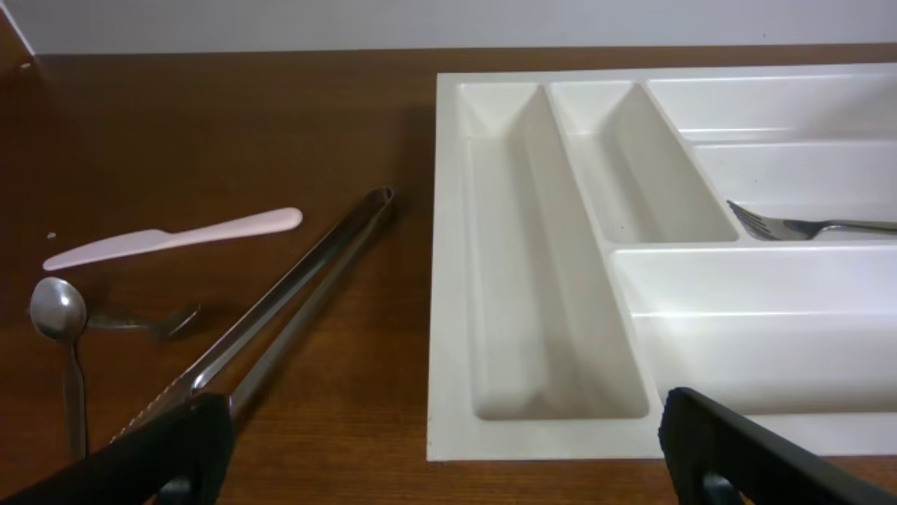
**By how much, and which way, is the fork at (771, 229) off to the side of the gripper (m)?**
0.231 meters to the right.

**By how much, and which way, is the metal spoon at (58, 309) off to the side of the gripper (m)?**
0.232 meters to the left.

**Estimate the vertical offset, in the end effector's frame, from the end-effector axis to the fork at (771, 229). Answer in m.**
0.055 meters down.

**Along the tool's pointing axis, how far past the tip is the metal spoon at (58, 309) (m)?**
0.154 meters.

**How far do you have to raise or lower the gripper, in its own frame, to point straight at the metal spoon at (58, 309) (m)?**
0.075 meters down.

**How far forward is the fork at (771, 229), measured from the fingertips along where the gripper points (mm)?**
229 millimeters.

